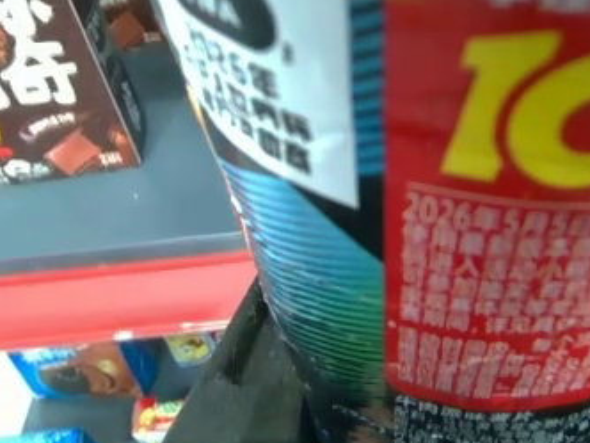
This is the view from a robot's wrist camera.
How long would a straight line from the spot at pixel (434,390) to the spot at pixel (203,422) be?
[A] 12.2 inches
[B] 5.7 inches
[C] 2.7 inches
[D] 1.3 inches

D

Report the point-to-point distance between the spot at pixel (39,166) and the spot at pixel (334,381).
[A] 12.1 inches
[B] 6.5 inches

A

how far away is the spot at pixel (116,305) from the camera in this shot
[A] 25.9 inches
[B] 12.1 inches

B

How far would I have to move to get from the spot at pixel (141,96) to the spot at pixel (116,305) in a straight line?
[A] 3.8 inches
[B] 2.5 inches
[C] 5.8 inches

C

How far into the scene is the spot at pixel (39,166), counting from the camera?
[A] 13.4 inches
[B] 26.2 inches
[C] 6.8 inches
[D] 51.3 inches

A

Quick one: depth of the spot at pixel (334,381)?
[A] 2.7 inches
[B] 10.7 inches
[C] 5.3 inches
[D] 1.3 inches

A

Looking at this photo, is the spot at pixel (141,96) or the spot at pixel (203,422) farther from where the picture was taken?
[A] the spot at pixel (141,96)
[B] the spot at pixel (203,422)

A

From the camera's point of view, which is nearer: the spot at pixel (434,390) or the spot at pixel (182,150)?
[A] the spot at pixel (434,390)
[B] the spot at pixel (182,150)

A

